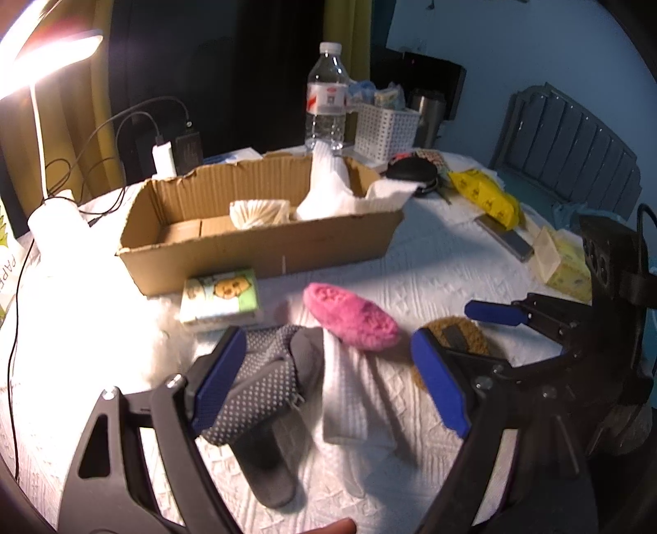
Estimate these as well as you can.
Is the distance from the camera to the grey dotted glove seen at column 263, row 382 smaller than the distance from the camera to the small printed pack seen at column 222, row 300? Yes.
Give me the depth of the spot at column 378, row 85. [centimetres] 127.4 centimetres.
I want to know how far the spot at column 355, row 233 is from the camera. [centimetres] 22.1 centimetres.
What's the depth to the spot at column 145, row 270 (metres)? 0.173 metres.
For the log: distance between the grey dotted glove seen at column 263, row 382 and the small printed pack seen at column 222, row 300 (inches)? 3.0 inches.
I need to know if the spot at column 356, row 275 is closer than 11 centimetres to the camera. No.
